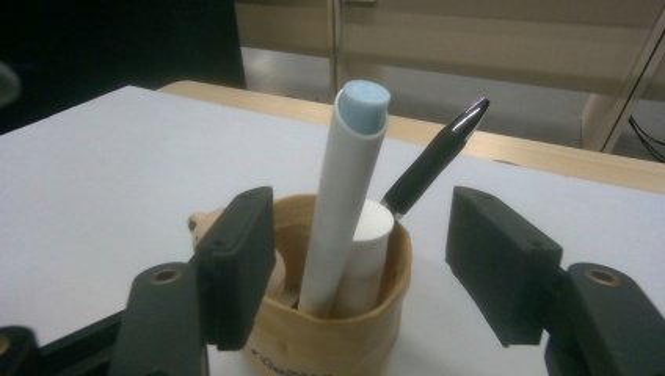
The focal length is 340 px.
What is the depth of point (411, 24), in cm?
145.5
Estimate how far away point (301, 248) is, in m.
0.179
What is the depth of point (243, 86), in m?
1.369
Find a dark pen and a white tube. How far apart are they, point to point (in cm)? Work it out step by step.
Dark pen: at (444, 148), depth ≈ 13.2 cm
White tube: at (356, 133), depth ≈ 7.7 cm
Difference across the image ≈ 3.9 cm
Depth difference = 13.2 − 7.7 = 5.5 cm
Distance = √(difference across the image² + depth difference²) = √(3.9² + 5.5²) = 6.7 cm
